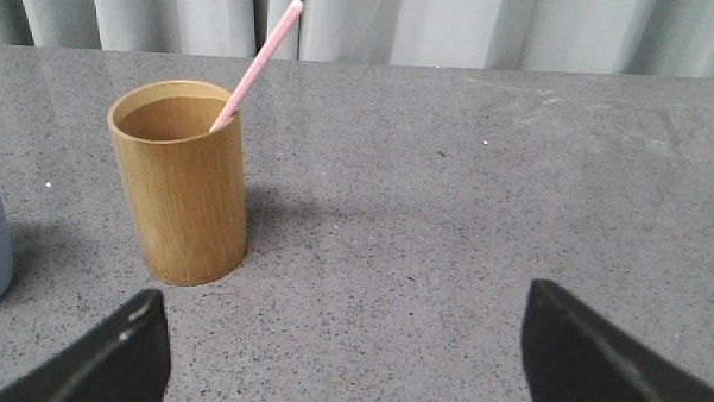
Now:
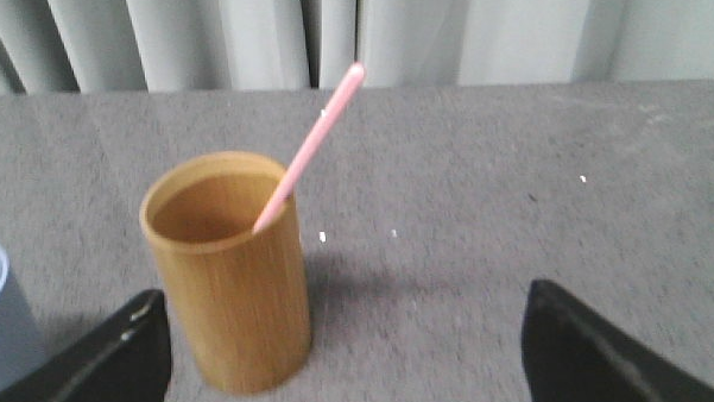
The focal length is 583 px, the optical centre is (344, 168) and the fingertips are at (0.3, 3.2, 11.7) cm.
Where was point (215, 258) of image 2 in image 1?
[172, 150]
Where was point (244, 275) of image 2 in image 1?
[195, 169]
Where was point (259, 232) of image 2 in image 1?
[210, 134]
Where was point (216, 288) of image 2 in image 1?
[170, 178]
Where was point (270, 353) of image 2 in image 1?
[211, 245]
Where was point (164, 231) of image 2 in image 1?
[128, 132]
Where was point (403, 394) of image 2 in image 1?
[320, 287]
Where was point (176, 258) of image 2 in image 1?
[138, 148]
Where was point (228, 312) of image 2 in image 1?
[179, 201]
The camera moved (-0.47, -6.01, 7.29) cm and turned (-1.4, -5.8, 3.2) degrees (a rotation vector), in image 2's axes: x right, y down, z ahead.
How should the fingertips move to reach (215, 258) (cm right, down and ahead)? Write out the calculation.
Match in image 1: (172, 150)
Lens distortion: small
With the camera's turn undone = (172, 150) rotated by (1.4, 5.8, -3.2) degrees = (233, 144)
Disparity in y = 144 - 258 = -114 px
Pixels from centre = 144 - 168 = -24 px
Depth = (focal length * move down - pixels from centre * move ahead) / disparity = (583 * (-6.01) - (-24) * 7.29) / (-114) = (-3503.83 - (-174.96)) / (-114) = -3328.87 / (-114) = 29.2 cm
Right of the camera = (x - centre x) * depth / focal length = (215 - 344) * 29.2 / 583 = -6.5 cm
Down from the camera = (y - centre y) * depth / focal length = (258 - 168) * 29.2 / 583 = 4.5 cm
Offset = (right, down, depth) - fingertips = (-6.5, 4.5, 29.2) - (0.3, 3.2, 11.7) = (-6.8, 1.3, 17.5) cm
Between the fingers? no
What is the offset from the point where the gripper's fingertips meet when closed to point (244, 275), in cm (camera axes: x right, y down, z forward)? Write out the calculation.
Match in image 1: (195, 169)
Lens distortion: small
With the camera's turn undone = (195, 169) rotated by (1.4, 5.8, -3.2) degrees = (256, 161)
Disparity in y = 161 - 275 = -114 px
Pixels from centre = 161 - 168 = -7 px
Depth = (focal length * move down - pixels from centre * move ahead) / disparity = (583 * (-6.01) - (-7) * 7.29) / (-114) = (-3503.83 - (-51.03)) / (-114) = -3452.8 / (-114) = 30.3 cm
Right of the camera = (x - centre x) * depth / focal length = (244 - 344) * 30.3 / 583 = -5.2 cm
Down from the camera = (y - centre y) * depth / focal length = (275 - 168) * 30.3 / 583 = 5.6 cm
Offset = (right, down, depth) - fingertips = (-5.2, 5.6, 30.3) - (0.3, 3.2, 11.7) = (-5.5, 2.4, 18.6) cm
Between the fingers? no
